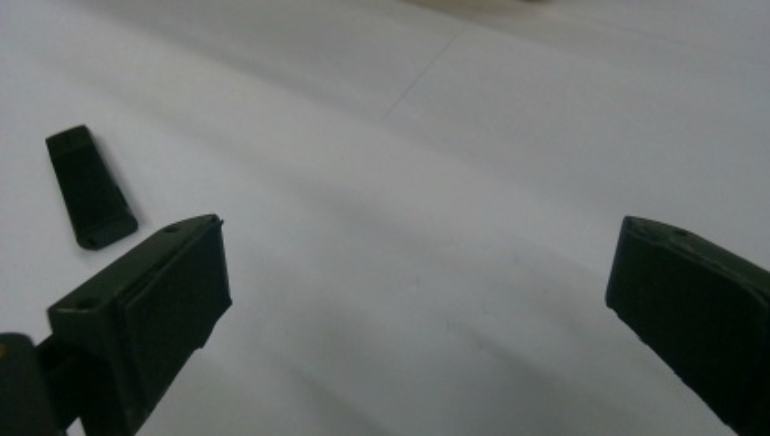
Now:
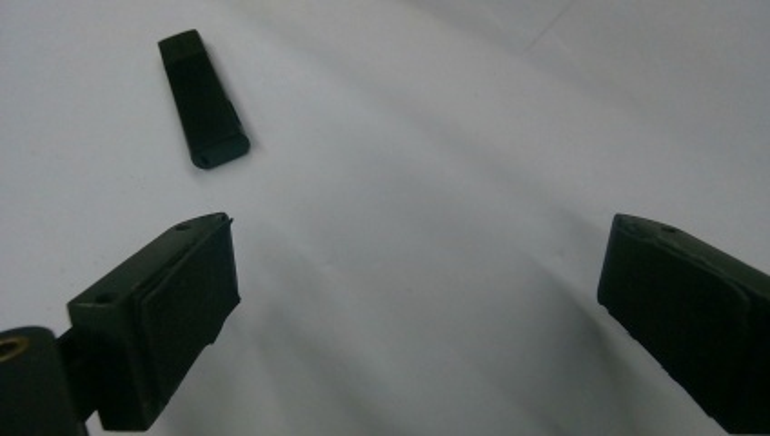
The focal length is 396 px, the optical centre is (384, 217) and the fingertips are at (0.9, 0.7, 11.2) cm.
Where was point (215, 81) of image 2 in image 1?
[102, 169]
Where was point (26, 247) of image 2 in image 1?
out of view
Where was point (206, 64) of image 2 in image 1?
[93, 154]
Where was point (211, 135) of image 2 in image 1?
[98, 218]
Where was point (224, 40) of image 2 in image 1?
[113, 132]
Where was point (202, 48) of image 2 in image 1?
[90, 140]
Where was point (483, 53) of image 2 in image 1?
[348, 123]
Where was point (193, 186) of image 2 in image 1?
[80, 267]
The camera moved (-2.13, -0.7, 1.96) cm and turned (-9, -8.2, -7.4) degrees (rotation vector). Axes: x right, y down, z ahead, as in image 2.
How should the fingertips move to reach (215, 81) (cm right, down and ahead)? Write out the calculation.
In image 1: (102, 169)
Lens distortion: small
With the camera's turn undone = (102, 169) rotated by (9, 8.2, 7.4) degrees = (183, 80)
Disparity in x = 183 − 215 = -32 px
Pixels from centre = 183 − 384 = -201 px
Depth = (focal length × move right − pixels from centre × move ahead) ÷ disparity = (396 × (-2.13) − (-201) × 1.96) ÷ (-32) = (-843.48 − (-393.96)) ÷ (-32) = -449.52 ÷ (-32) = 14.0 cm
Right of the camera = (x − centre x) × depth ÷ focal length = (215 − 384) × 14.0 ÷ 396 = -6.0 cm
Down from the camera = (y − centre y) × depth ÷ focal length = (81 − 217) × 14.0 ÷ 396 = -4.8 cm
Offset = (right, down, depth) − fingertips = (-6.0, -4.8, 14.0) − (0.9, 0.7, 11.2) = (-6.9, -5.5, 2.8) cm
Between the fingers? no
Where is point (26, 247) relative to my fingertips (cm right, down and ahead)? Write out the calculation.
In image 1: out of view, so can't triangulate
Depth by eye ≈ 11.8 cm
Right of the camera = (x − centre x) × depth ÷ focal length = (26 − 384) × 11.8 ÷ 396 = -10.7 cm
Down from the camera = (y − centre y) × depth ÷ focal length = (247 − 217) × 11.8 ÷ 396 = 0.9 cm
Offset = (right, down, depth) − fingertips = (-10.7, 0.9, 11.8) − (0.9, 0.7, 11.2) = (-11.6, 0.2, 0.6) cm
Between the fingers? no
